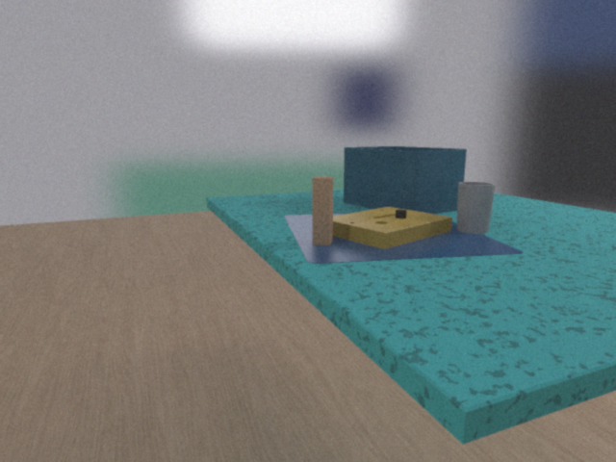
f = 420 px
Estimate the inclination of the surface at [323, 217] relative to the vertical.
0°

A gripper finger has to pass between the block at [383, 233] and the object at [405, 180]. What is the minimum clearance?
50 millimeters

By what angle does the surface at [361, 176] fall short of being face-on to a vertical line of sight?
90°

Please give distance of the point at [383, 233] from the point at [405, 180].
289 millimeters

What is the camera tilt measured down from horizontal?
13°

